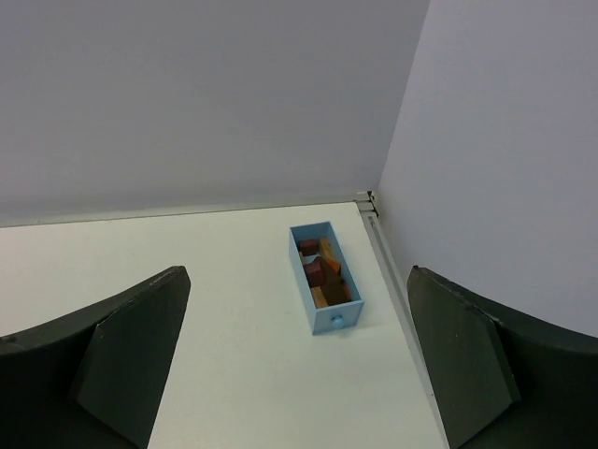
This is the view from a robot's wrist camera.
[request] How far left or right of the fingertips is the glossy light blue box located at <337, 317>? Roughly is fine.
[reply] Right 6 cm
[request] Along the approach direction, how far is the glossy light blue box located at <337, 317> past the fingertips? Roughly is fine.
[reply] About 17 cm
